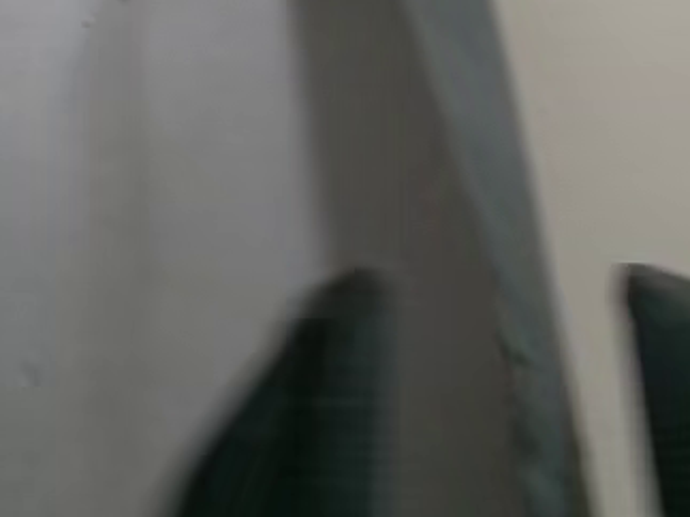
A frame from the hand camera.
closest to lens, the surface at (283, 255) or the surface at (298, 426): The surface at (298, 426).
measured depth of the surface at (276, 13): 15.2 cm.
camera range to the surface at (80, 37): 16.2 cm.
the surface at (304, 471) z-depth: 6.7 cm.
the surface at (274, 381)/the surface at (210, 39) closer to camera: The surface at (274, 381).
